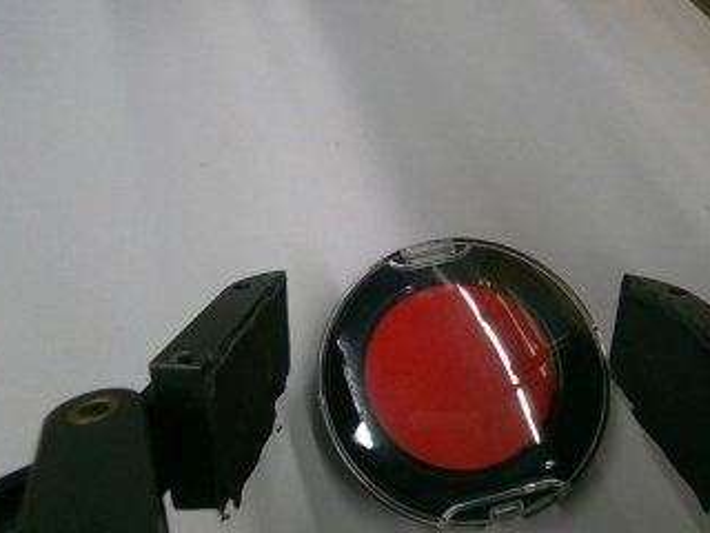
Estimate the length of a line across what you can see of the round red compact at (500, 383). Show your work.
Real size ≈ 5.8 cm
Opposite edges: (320, 383), (606, 383)
Apparent size = 606 − 320 = 286 px
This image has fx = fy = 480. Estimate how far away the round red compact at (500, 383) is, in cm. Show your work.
Distance from the camera = focal length × real size / apparent size = 480 × 5.8 / 286 = 9.7 cm
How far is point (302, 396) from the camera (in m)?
0.109
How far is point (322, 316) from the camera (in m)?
0.117
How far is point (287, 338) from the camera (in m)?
0.090
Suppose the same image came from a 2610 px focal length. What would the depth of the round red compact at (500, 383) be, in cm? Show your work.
Distance from the camera = focal length × real size / apparent size = 2610 × 5.8 / 286 = 52.9 cm
